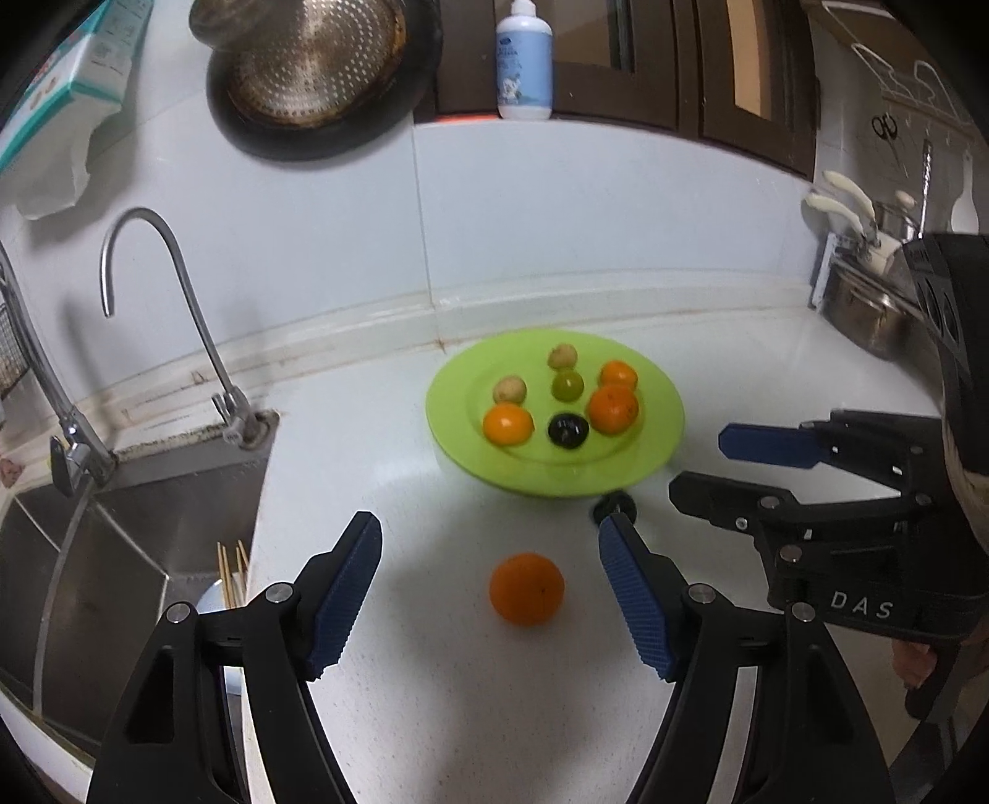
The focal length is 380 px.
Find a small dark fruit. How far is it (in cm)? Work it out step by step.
Location: (568, 431)
Endpoints: (549, 423), (587, 436)
Apparent span = √((587 − 549)² + (436 − 423)²) = 40 px
Real span ≈ 3.0 cm
Distance = focal length × real span / apparent span = 380 × 3.0 / 40 = 28.5 cm
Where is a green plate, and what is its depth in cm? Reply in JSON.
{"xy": [602, 464], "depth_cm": 26.3}
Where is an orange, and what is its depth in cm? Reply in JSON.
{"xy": [526, 584], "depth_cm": 17.5}
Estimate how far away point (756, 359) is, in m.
0.386
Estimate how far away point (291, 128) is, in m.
0.222
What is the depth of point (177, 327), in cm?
32.6
